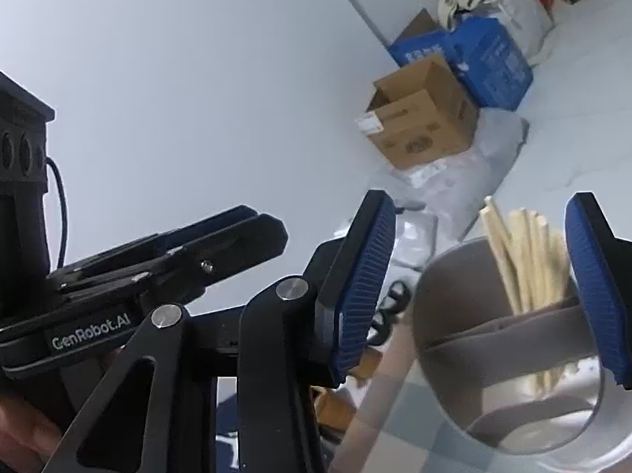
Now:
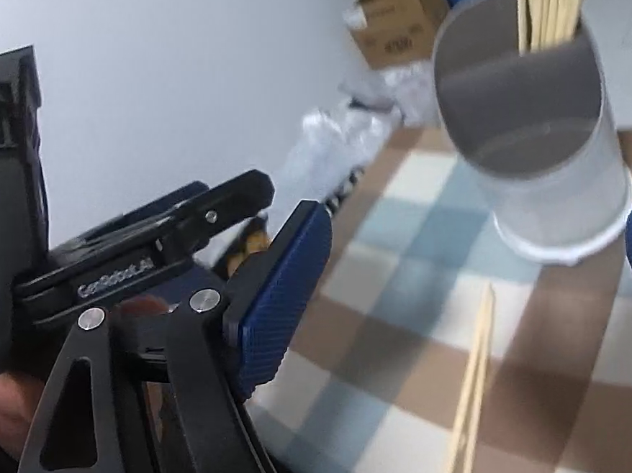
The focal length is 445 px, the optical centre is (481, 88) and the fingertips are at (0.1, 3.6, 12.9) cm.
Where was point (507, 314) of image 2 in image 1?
out of view
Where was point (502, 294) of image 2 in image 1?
out of view
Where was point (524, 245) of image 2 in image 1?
[542, 463]
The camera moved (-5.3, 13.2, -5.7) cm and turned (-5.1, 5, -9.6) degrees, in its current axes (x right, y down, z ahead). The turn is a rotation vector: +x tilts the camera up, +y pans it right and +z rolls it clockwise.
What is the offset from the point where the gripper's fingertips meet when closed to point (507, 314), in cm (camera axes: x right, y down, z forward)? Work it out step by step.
In image 1: out of view, so can't triangulate
Depth ≈ 29.2 cm
Right of the camera ≈ 1.9 cm
Down from the camera ≈ 16.4 cm
Offset = (right, down, depth) - fingertips = (1.9, 16.4, 29.2) - (0.1, 3.6, 12.9) = (1.8, 12.8, 16.3) cm
Would the fingertips close on that exact spot? no
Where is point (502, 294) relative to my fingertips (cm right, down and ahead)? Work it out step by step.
In image 1: out of view, so can't triangulate
Depth ≈ 30.9 cm
Right of the camera ≈ 1.6 cm
Down from the camera ≈ 15.5 cm
Offset = (right, down, depth) - fingertips = (1.6, 15.5, 30.9) - (0.1, 3.6, 12.9) = (1.5, 11.9, 18.0) cm
Would the fingertips close on that exact spot? no
